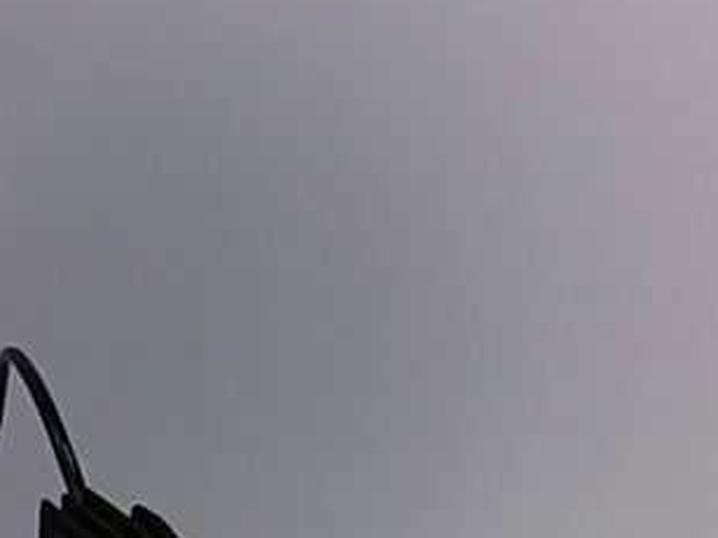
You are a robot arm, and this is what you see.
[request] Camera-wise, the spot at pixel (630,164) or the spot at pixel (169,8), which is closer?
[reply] The spot at pixel (169,8).
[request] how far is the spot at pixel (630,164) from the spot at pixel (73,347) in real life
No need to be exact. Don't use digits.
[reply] Sixteen inches.
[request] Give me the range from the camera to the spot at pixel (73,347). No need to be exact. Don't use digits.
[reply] Eighteen inches.
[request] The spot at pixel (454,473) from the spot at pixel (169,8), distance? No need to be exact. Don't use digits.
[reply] Fourteen inches.
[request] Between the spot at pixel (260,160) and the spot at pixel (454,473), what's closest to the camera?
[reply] The spot at pixel (260,160).
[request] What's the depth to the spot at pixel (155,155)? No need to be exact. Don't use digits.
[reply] Eighteen inches.
